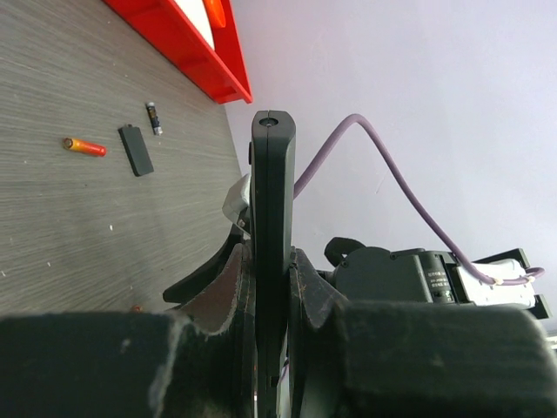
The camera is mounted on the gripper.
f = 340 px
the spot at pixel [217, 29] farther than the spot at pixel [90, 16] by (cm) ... 38.6
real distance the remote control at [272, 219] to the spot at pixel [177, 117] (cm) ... 48.5
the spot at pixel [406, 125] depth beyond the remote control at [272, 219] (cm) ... 70.0
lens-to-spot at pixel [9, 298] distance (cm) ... 21.6
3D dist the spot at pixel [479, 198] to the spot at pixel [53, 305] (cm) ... 84.1
